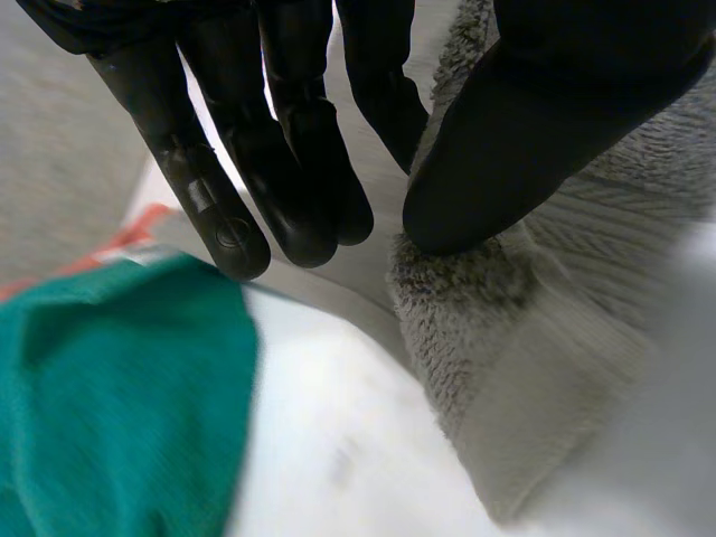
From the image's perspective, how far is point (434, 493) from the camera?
190 mm

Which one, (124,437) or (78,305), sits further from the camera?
(78,305)

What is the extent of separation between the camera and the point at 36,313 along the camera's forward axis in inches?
11.76

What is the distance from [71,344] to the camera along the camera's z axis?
0.940 ft

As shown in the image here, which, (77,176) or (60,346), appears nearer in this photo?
(60,346)

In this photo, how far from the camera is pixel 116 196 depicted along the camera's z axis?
2.113 feet

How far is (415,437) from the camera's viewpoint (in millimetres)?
204

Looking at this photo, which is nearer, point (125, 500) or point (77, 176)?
point (125, 500)

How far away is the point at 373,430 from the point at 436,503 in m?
0.047

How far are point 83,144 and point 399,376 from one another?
60.1cm

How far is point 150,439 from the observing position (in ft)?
0.854

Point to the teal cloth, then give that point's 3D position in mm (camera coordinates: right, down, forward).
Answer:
[112,415], at (-150, 87, 265)

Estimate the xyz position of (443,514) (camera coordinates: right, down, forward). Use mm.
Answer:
(36, 103, 185)

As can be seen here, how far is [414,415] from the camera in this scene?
0.207 meters

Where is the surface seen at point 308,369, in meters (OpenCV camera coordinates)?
(-0.031, 0.059, 0.266)

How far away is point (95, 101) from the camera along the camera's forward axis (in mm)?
600

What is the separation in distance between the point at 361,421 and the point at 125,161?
58.9cm

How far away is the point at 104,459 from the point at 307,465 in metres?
0.120
